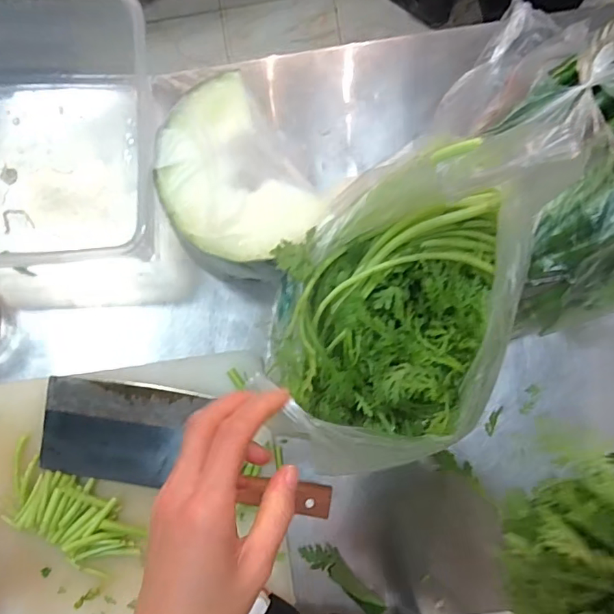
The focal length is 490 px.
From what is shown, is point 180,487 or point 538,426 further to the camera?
point 538,426

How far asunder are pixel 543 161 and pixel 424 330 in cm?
16.7

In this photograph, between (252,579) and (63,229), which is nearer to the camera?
(252,579)

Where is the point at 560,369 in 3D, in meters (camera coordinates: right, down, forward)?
(0.253, 0.071, 0.526)

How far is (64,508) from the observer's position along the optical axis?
435 mm

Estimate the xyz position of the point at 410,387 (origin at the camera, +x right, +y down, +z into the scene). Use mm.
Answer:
(75, 64, 373)

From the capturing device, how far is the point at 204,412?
0.826 feet

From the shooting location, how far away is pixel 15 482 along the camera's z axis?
1.453ft

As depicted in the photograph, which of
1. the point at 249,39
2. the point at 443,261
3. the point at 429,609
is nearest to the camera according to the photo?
the point at 443,261

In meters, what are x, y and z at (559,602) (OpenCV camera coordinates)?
(0.121, 0.145, 0.231)

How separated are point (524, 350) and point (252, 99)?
0.355 meters

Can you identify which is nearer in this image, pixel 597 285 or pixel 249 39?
pixel 597 285

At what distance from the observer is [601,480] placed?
0.239 meters

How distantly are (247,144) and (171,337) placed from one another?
0.200 meters

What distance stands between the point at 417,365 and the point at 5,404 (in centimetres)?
40.2

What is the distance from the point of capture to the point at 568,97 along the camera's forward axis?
45.4cm

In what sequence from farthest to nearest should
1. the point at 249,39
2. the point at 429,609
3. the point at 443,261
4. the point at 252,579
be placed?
1. the point at 249,39
2. the point at 429,609
3. the point at 443,261
4. the point at 252,579

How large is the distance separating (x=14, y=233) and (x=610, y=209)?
1.765ft

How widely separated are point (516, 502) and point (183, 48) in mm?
1419

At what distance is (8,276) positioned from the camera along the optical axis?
49.3 centimetres

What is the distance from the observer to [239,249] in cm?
42.9

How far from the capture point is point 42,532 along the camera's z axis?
1.395 feet

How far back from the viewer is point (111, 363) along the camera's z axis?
49.7cm
